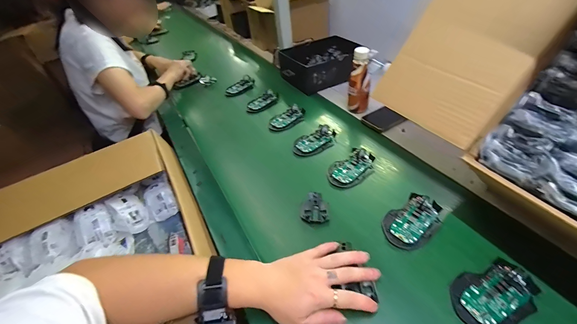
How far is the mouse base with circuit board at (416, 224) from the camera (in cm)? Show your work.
Edges: (434, 200), (391, 244)
True size ≈ 10.6 cm
Size in the image = √((434 - 391)² + (244 - 200)²) = 62 px
Focal length ≈ 270 px
Distance = focal length × true size / size in the image = 270 × 10.6 / 62 = 46.2 cm
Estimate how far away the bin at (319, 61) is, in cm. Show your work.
Edges: (279, 67), (361, 46)
True size ≈ 28.5 cm
Size in the image = √((361 - 279)² + (67 - 46)²) = 85 px
Distance = focal length × true size / size in the image = 270 × 28.5 / 85 = 90.5 cm
